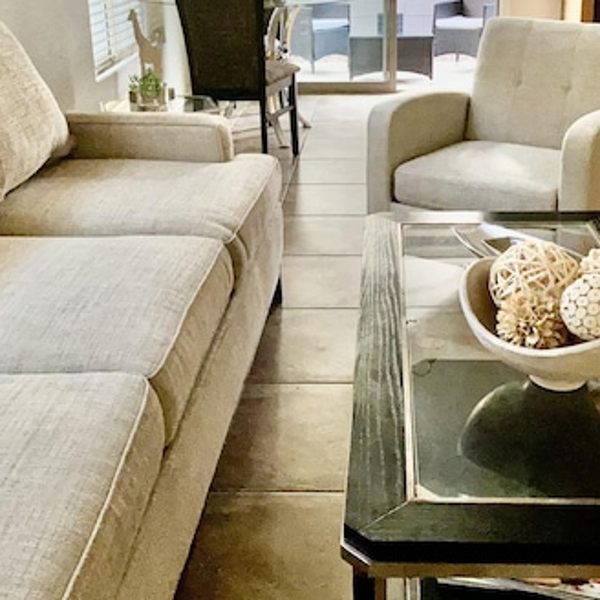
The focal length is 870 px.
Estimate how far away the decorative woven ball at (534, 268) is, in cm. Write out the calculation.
Edges: (489, 271), (579, 271)
Actual size ~ 14.0 cm
Size in the image = 579 - 489 = 90 px
Distance = focal length * actual size / size in the image = 870 * 14.0 / 90 = 135.3 cm
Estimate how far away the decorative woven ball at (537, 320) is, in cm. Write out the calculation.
Edges: (495, 332), (568, 332)
Actual size ~ 10.9 cm
Size in the image = 568 - 495 = 73 px
Distance = focal length * actual size / size in the image = 870 * 10.9 / 73 = 129.9 cm
